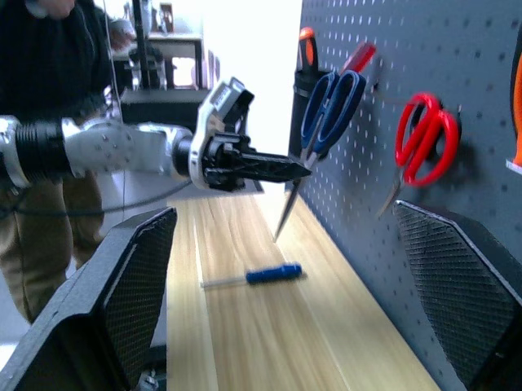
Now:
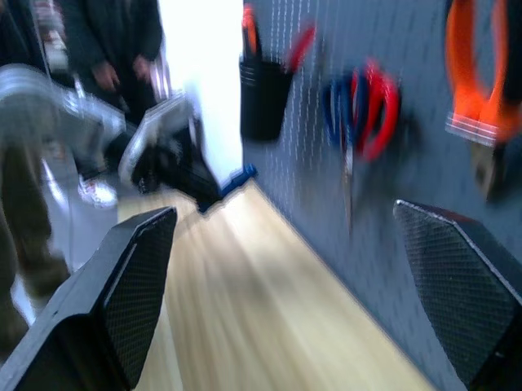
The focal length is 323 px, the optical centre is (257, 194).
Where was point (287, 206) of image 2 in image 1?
[327, 216]
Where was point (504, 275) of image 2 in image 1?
on the gripper
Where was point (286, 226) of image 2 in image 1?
[325, 237]
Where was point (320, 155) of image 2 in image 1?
[367, 172]
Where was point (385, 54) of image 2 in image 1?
[446, 82]
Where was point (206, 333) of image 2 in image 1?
[242, 334]
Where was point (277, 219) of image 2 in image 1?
[317, 229]
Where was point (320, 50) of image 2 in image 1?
[378, 68]
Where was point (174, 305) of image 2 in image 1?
[213, 303]
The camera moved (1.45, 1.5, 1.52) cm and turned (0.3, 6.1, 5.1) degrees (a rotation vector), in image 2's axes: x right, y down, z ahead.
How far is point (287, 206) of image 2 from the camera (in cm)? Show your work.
In image 1: (327, 216)
Lens distortion: small
Without the rotation = (327, 216) rotated by (-0.3, -6.1, -5.1) degrees = (293, 213)
Disparity in y = 213 − 206 = 7 px, too small to triangulate
Depth ≈ 62.0 cm
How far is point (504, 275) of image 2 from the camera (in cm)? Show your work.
In image 1: it moves with the camera, so can't triangulate
Depth ≈ 6.2 cm
